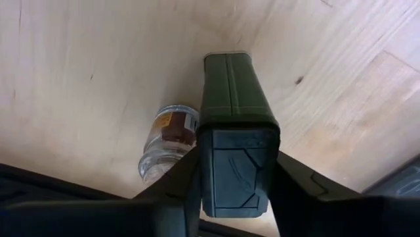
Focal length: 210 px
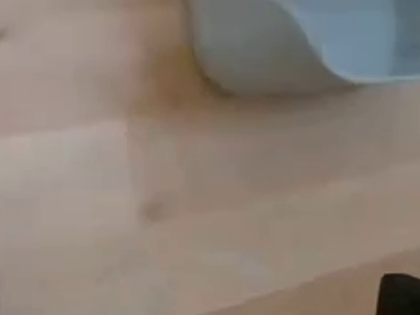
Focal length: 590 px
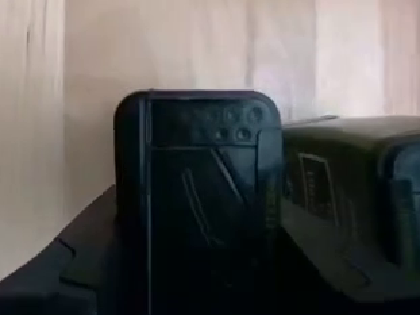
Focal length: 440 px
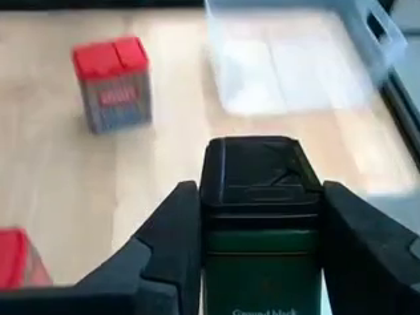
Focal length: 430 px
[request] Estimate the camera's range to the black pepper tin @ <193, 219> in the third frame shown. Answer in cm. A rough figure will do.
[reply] 8 centimetres
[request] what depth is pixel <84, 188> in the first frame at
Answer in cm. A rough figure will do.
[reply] 21 centimetres
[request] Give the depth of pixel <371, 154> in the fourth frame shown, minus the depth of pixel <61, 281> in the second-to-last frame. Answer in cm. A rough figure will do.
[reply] 38 centimetres
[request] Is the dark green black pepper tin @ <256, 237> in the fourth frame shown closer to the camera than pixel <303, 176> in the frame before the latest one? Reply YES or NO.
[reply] YES
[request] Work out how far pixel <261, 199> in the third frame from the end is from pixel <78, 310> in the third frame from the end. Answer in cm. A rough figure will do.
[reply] 10 centimetres
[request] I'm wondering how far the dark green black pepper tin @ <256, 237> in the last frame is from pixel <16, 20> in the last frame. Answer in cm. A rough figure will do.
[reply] 56 centimetres
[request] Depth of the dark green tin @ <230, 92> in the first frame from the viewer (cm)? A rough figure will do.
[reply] 9 centimetres
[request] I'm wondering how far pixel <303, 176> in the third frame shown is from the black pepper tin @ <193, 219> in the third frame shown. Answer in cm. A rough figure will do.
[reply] 5 centimetres
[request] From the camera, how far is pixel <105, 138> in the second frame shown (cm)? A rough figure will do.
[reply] 25 centimetres
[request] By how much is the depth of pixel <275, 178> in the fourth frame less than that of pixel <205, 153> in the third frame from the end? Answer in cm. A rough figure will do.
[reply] 17 centimetres
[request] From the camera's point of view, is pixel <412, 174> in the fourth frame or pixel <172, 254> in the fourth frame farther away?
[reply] Pixel <412, 174> in the fourth frame
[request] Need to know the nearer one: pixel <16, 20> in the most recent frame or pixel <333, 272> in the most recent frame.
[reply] Pixel <333, 272> in the most recent frame
